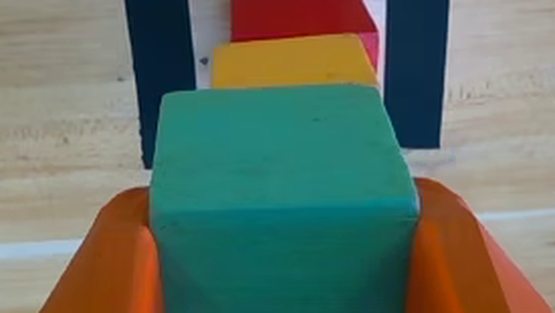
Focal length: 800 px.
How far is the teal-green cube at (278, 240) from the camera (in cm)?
12.3
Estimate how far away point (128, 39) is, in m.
0.255
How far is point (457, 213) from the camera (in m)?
0.122
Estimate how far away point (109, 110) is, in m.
0.266
